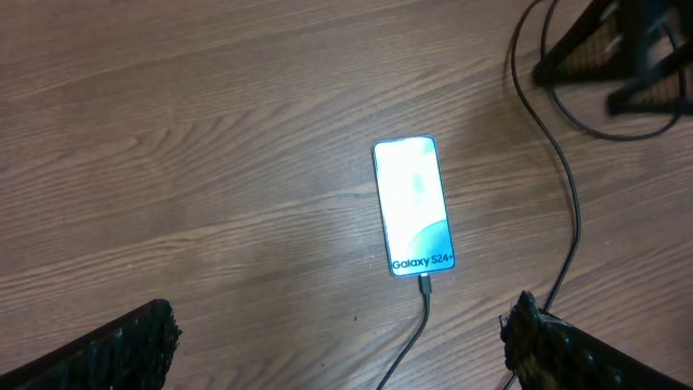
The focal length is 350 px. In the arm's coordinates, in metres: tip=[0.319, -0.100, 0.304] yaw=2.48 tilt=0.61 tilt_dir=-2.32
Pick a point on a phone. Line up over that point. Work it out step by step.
Phone: at (405, 157)
Going straight down, the gripper lands at: (328, 266)
Gap right in the picture ~ 0.088 m
Gap up in the picture ~ 0.127 m
Picture right, in the arm's axes = (cos(yaw), sin(yaw)) = (cos(2.48), sin(2.48)) = (-0.789, 0.614)
Picture up, in the arm's axes = (-sin(yaw), cos(yaw)) = (-0.614, -0.789)
Move = gap right * picture right + gap up * picture up = 0.088 * (-0.789, 0.614) + 0.127 * (-0.614, -0.789) = (-0.147, -0.046) m
Goal = tip + move = (0.319, -0.100) + (-0.147, -0.046) = (0.172, -0.146) m
Length of the move = sqrt((-0.147)**2 + (-0.046)**2) = 0.154 m
Lined up before the move (within 0.02 m)? 0.154 >= 0.02, so no
